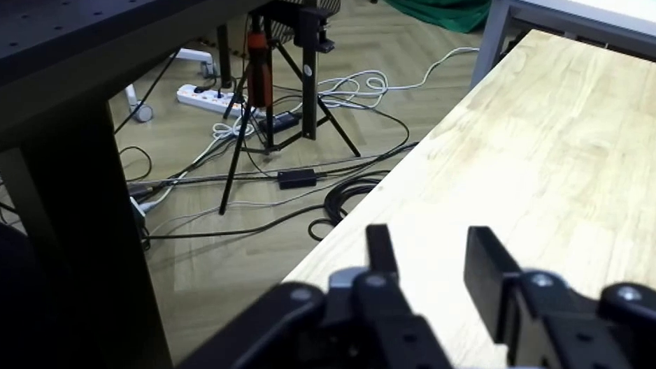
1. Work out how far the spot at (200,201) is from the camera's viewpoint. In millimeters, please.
1504 mm
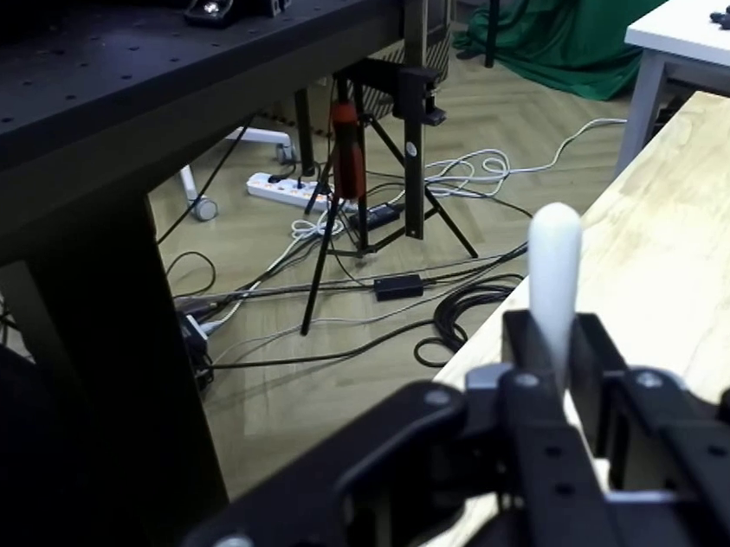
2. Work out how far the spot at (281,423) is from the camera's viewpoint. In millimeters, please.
1256 mm
